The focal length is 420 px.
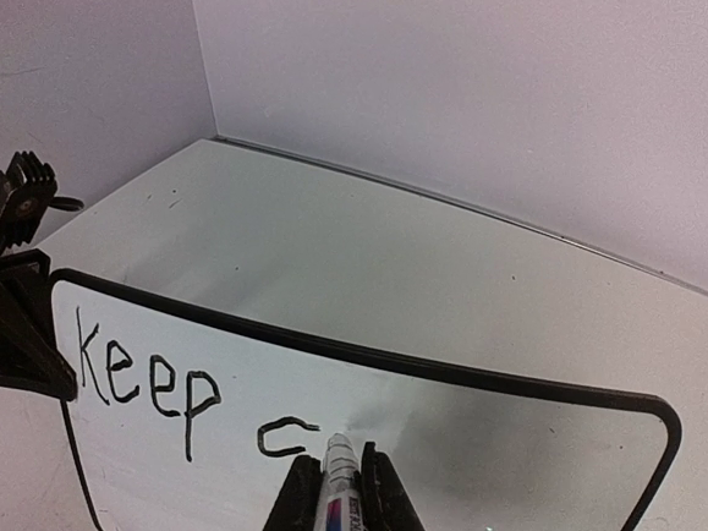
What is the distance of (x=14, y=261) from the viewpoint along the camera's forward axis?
21.2 centimetres

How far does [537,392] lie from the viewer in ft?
0.42

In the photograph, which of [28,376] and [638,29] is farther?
[638,29]

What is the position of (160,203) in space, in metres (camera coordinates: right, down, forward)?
(-0.304, -0.097, 0.612)

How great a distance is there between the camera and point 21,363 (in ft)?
0.63

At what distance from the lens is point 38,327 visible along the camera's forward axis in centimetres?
19.3

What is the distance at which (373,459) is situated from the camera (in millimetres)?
89

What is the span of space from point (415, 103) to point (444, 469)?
0.51 metres

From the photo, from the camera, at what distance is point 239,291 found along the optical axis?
457 millimetres

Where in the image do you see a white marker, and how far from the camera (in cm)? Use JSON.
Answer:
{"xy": [341, 486], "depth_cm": 8.0}

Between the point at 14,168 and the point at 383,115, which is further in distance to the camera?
the point at 383,115

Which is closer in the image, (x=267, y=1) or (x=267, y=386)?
(x=267, y=386)

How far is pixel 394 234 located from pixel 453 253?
7.9cm

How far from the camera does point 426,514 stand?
5.77 inches

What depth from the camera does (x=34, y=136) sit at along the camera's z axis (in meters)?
0.50

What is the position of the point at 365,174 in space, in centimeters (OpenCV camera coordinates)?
(1.8, -14.8, 67.4)

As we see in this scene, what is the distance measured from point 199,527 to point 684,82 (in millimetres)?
576

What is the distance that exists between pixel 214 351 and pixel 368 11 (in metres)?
0.51
